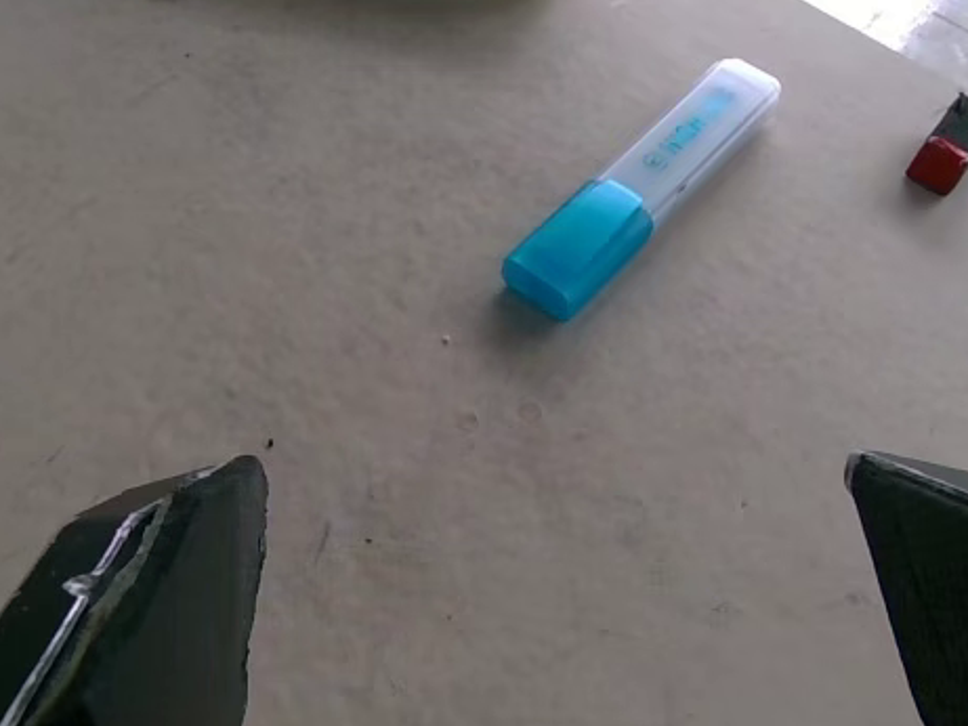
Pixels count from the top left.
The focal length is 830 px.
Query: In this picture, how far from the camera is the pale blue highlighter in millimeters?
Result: 217 mm.
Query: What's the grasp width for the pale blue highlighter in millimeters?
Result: 21 mm.
